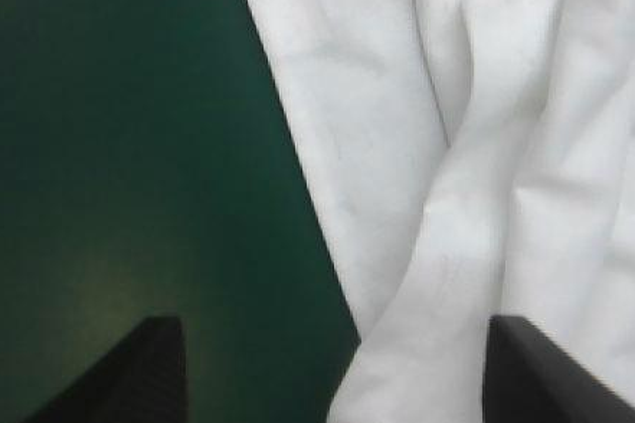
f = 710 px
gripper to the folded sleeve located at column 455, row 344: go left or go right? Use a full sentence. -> From the hand's current position, the folded sleeve located at column 455, row 344 is to the right.
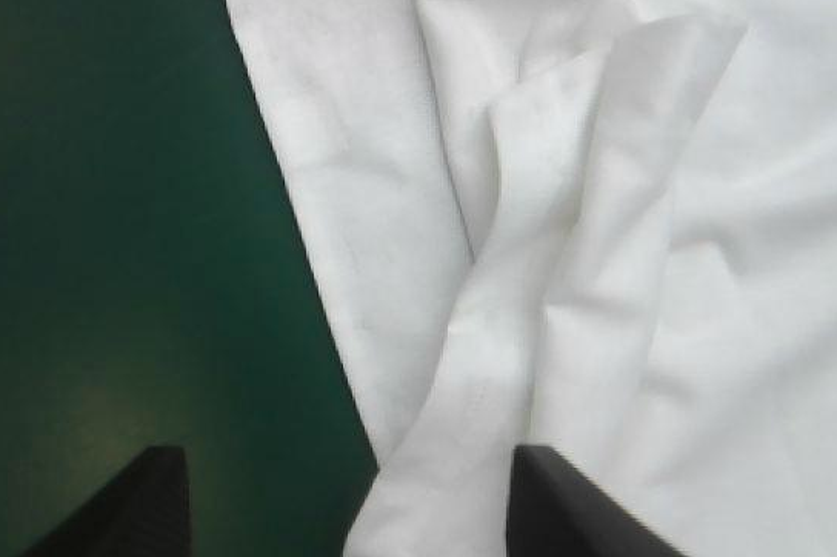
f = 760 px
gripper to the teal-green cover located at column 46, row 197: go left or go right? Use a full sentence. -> From the hand's current position, the teal-green cover located at column 46, row 197 is to the left.
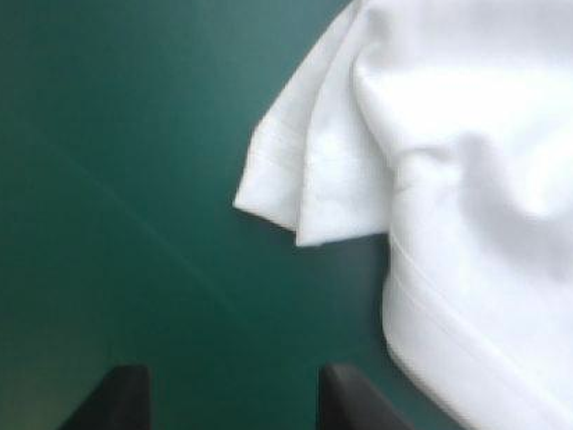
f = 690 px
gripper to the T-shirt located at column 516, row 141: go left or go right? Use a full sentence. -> From the hand's current position, the T-shirt located at column 516, row 141 is to the right.
